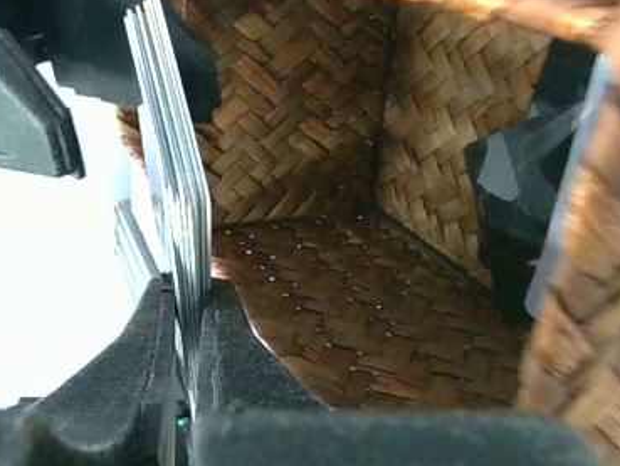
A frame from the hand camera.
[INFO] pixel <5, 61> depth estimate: 0.124 meters
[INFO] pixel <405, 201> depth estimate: 0.244 meters
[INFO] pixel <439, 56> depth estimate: 0.217 meters
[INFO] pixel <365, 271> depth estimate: 0.214 meters
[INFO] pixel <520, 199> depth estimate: 0.191 meters
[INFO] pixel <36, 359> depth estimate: 0.765 meters
